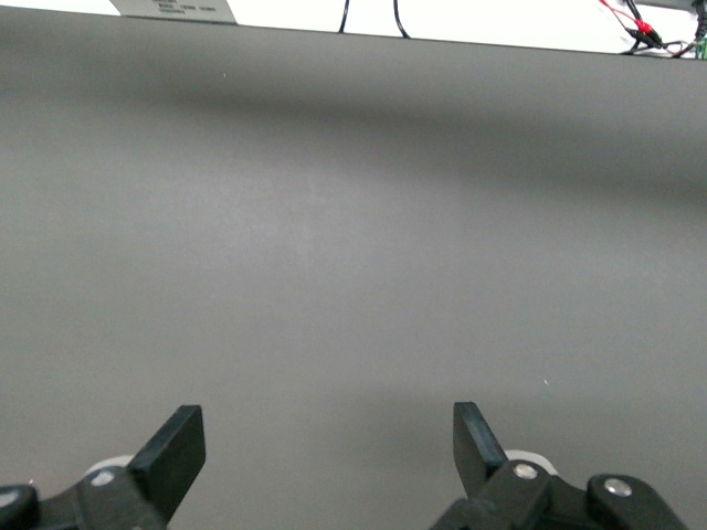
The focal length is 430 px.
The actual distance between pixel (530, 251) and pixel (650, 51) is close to 0.337 metres.
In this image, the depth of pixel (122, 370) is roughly 0.601 metres.
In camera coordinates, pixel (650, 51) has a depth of 0.610 metres.
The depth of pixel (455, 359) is 0.598 metres.
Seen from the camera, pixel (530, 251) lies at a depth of 0.604 metres.
